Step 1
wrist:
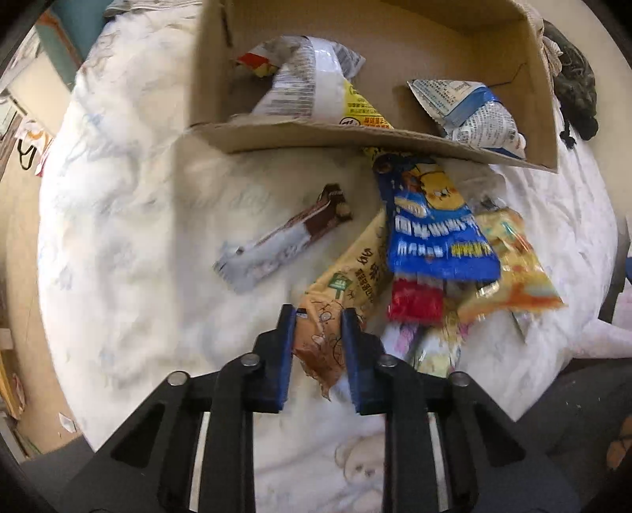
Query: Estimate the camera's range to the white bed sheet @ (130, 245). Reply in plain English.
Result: It's 12.8 centimetres away.
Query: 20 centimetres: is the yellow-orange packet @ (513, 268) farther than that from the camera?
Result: Nope.
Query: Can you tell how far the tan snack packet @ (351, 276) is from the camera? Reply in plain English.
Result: The tan snack packet @ (351, 276) sits about 12.7 centimetres away.
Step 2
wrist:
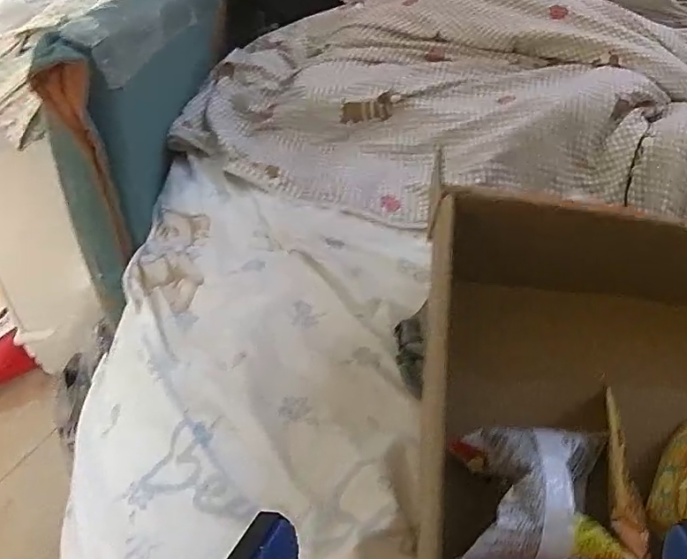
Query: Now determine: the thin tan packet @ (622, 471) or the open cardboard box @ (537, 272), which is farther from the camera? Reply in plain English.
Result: The open cardboard box is the more distant one.
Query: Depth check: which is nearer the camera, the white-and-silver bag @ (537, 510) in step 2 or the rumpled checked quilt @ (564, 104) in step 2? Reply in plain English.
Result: Closer: the white-and-silver bag
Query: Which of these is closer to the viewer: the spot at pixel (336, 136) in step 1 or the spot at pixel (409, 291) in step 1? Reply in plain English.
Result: The spot at pixel (336, 136) in step 1, it seems.
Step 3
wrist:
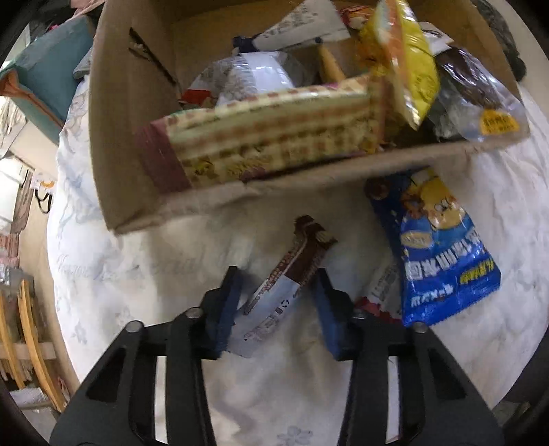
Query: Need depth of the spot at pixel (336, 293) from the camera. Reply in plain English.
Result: 9.0 centimetres, roughly.
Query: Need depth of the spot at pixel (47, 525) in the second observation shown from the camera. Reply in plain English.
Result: 76.7 centimetres from the camera.
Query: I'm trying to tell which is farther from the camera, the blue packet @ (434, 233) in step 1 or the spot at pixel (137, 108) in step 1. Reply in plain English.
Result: The spot at pixel (137, 108) in step 1, I'd say.
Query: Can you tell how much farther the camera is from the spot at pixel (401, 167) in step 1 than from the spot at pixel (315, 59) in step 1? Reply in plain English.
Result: The spot at pixel (401, 167) in step 1 is 4.9 centimetres farther back.
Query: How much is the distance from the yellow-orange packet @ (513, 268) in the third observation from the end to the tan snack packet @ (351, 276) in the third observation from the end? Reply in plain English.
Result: They're about 10.5 centimetres apart.
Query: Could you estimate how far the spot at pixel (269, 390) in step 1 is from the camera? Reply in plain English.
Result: Roughly 6.7 centimetres from the viewpoint.
